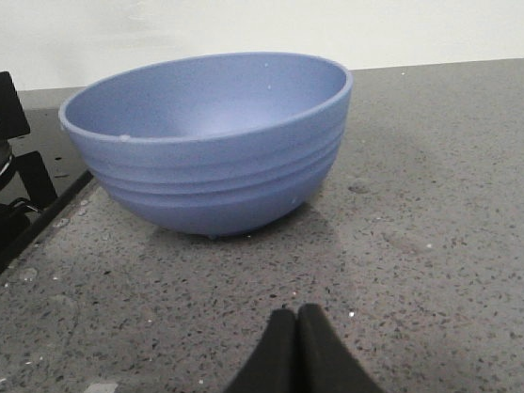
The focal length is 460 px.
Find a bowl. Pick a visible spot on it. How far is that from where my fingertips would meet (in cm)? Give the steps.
Where the fingertips would meet: pixel (301, 340), depth ≈ 11.7 cm
Bowl: pixel (209, 141), depth ≈ 18.1 cm
Ahead = object depth - fingertip depth = 18.1 - 11.7 = 6.4 cm
Right of the fingertips ≈ -3.6 cm
Down from the fingertips ≈ -6.1 cm
Total distance = √(ahead² + right² + down²) = √(6.4² + (-3.6)² + (-6.1)²) = 9.5 cm
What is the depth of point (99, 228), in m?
0.271
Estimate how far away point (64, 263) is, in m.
0.243
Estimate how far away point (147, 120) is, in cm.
29.8
